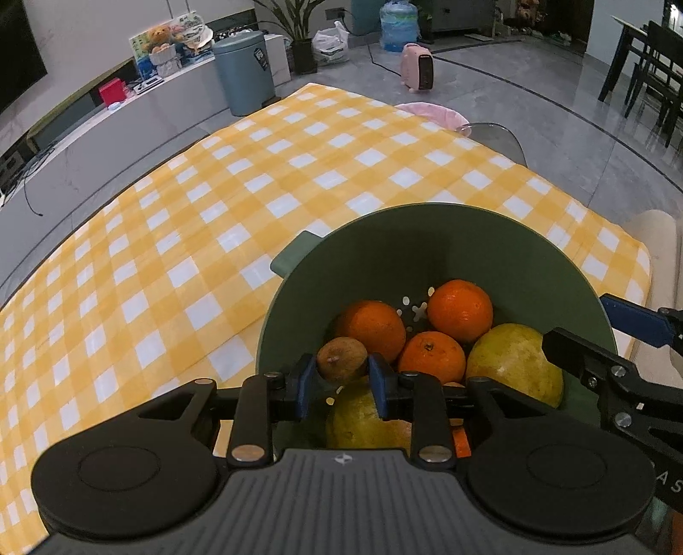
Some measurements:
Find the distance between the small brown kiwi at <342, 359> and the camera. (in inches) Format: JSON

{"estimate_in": 5.8}

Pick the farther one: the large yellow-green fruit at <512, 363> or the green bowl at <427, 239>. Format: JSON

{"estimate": "green bowl"}

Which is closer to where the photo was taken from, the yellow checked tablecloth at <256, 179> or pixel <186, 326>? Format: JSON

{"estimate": "pixel <186, 326>"}

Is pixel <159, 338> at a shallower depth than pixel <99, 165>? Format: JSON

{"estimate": true}

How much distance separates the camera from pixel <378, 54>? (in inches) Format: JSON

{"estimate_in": 69.7}

